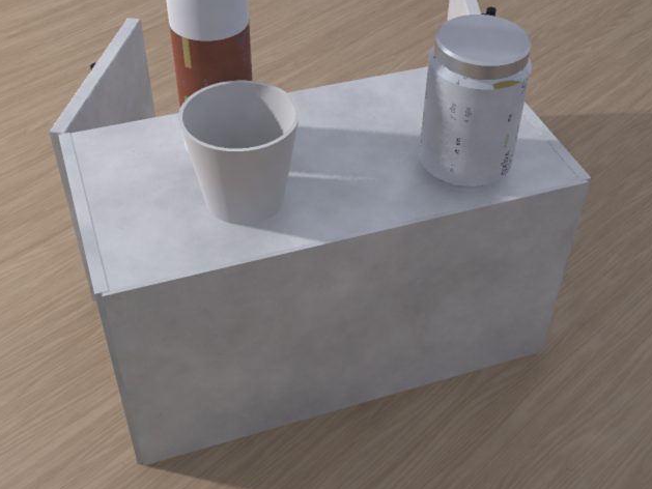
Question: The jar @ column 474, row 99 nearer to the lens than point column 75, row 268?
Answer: yes

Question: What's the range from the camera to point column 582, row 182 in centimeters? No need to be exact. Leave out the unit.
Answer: 72

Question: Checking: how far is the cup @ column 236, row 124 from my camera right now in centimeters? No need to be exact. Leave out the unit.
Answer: 70

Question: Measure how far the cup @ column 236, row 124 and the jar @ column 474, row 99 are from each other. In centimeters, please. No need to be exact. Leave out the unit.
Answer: 18

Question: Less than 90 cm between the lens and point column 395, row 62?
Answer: no

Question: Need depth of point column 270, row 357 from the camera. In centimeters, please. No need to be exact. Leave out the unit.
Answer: 74

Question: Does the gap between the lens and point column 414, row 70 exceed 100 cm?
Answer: no

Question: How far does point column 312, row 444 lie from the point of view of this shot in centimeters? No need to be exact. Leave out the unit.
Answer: 79

